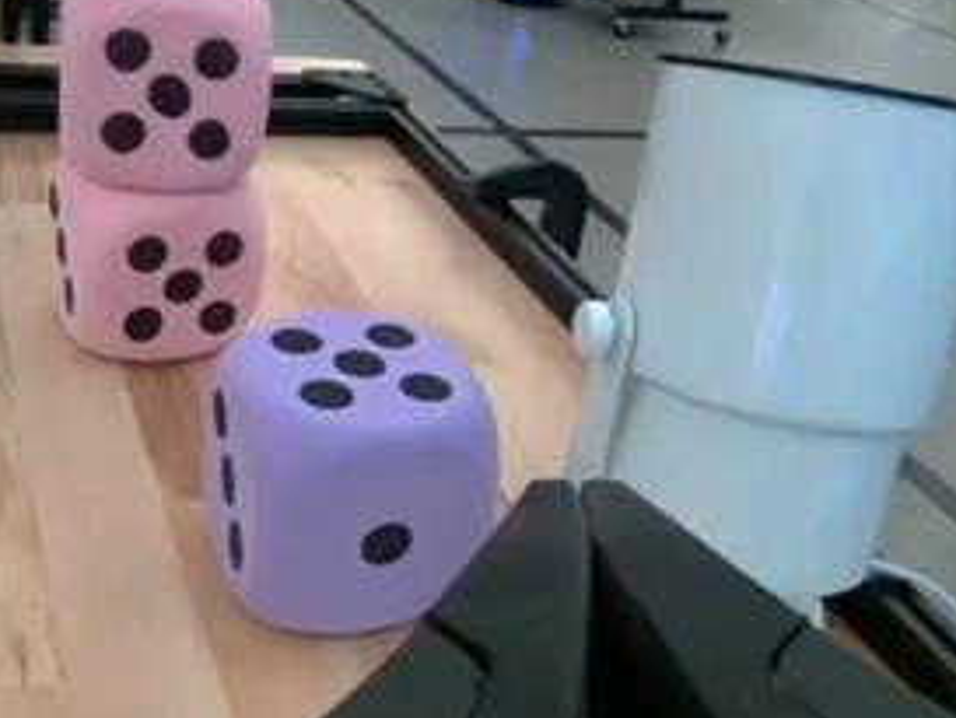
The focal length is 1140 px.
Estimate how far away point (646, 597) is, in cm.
7.9
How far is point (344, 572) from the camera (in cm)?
35.4
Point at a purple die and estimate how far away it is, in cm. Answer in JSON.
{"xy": [348, 418], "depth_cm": 33.9}
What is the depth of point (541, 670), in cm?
6.7
